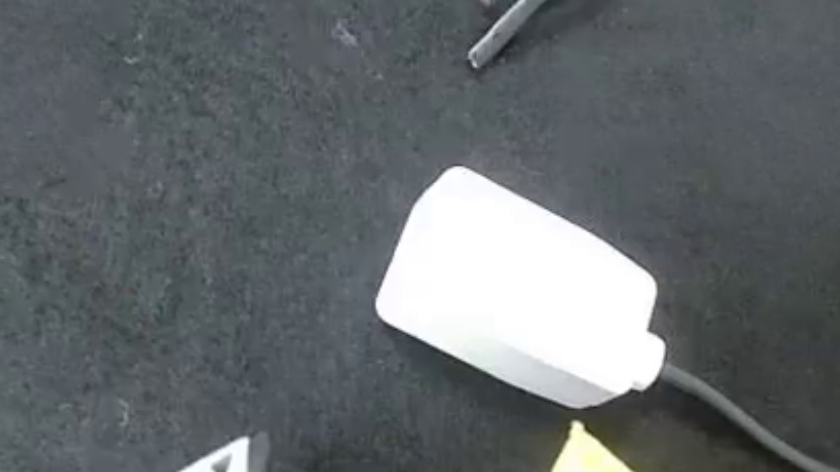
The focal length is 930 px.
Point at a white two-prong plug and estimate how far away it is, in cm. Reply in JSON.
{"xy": [514, 286], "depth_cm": 17.4}
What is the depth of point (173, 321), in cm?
17.8
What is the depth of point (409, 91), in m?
0.209
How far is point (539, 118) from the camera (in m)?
0.215
